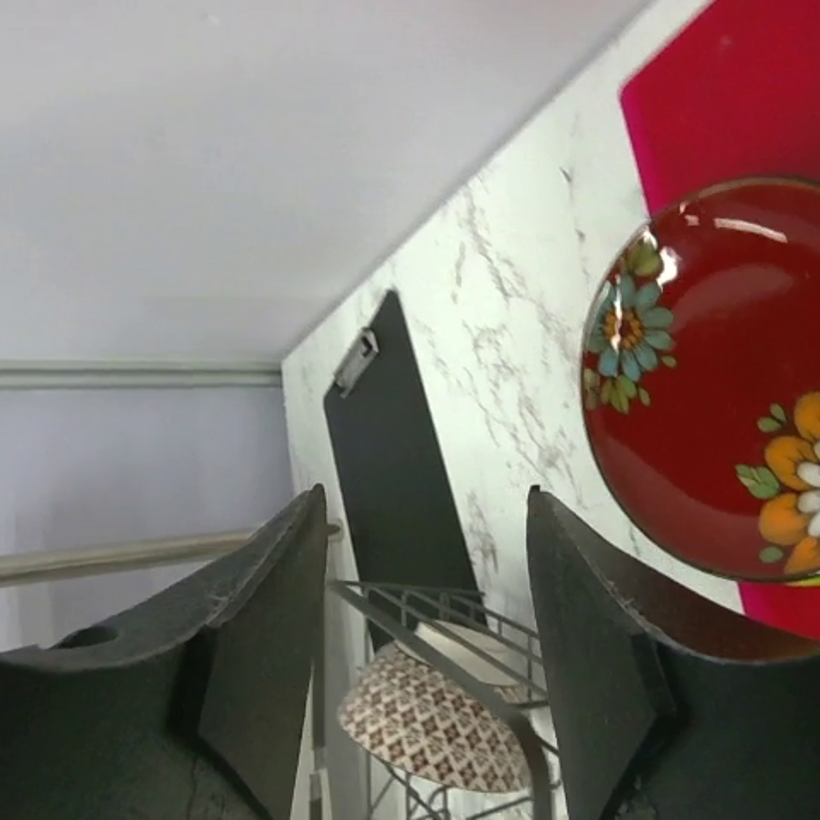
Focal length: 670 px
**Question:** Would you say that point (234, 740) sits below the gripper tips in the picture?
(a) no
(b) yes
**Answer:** b

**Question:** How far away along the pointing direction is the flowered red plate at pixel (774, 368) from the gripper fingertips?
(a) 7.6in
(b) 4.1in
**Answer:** b

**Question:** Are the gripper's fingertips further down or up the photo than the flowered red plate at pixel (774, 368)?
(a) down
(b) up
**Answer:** a

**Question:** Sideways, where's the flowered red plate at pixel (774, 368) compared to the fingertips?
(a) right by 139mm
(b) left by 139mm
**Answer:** a

